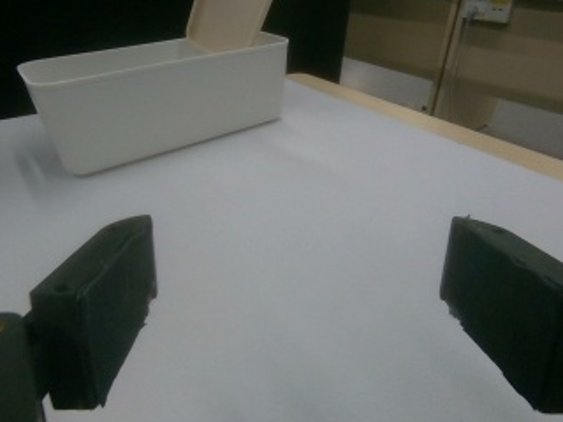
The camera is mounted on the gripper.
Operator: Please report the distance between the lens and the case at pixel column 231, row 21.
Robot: 0.414 m
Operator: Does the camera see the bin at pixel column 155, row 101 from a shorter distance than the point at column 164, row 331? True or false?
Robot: False
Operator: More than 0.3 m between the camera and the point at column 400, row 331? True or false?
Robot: False
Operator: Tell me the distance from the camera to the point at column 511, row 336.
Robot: 0.081 m
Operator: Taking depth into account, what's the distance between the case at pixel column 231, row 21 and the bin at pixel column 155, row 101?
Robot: 0.130 m
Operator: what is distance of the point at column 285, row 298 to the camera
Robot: 0.245 m
